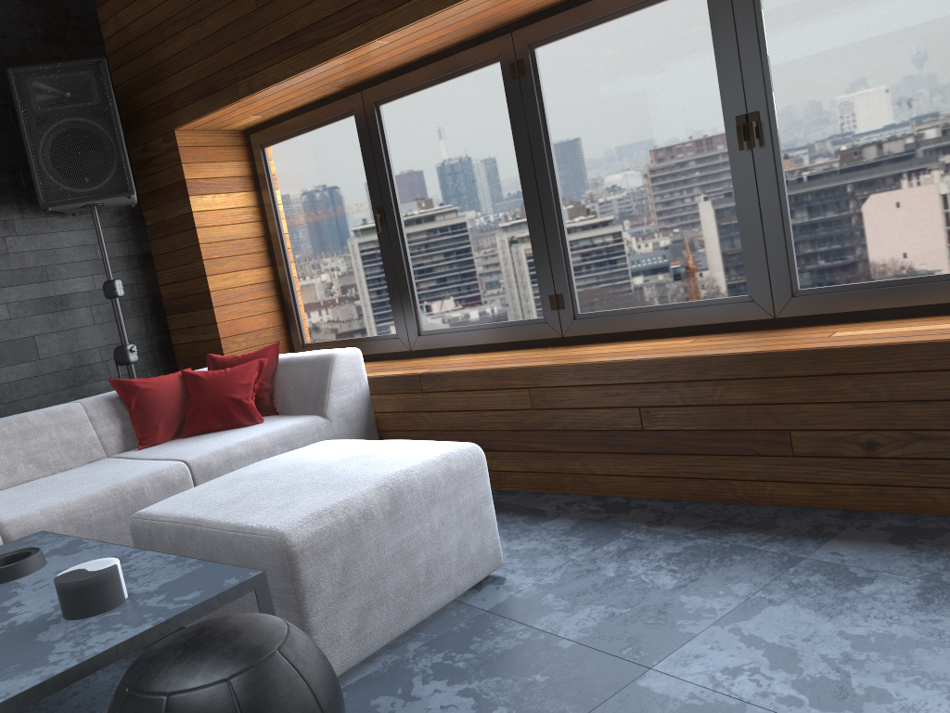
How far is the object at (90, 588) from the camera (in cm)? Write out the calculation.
Opposite edges: (57, 597), (124, 579)
Physical size ≈ 14.5 cm
Size in pixels = √((124 − 57)² + (597 − 579)²) = 69 px
Focal length ≈ 820 px
Distance from the camera = focal length × physical size / size in pixels = 820 × 14.5 / 69 = 172.3 cm
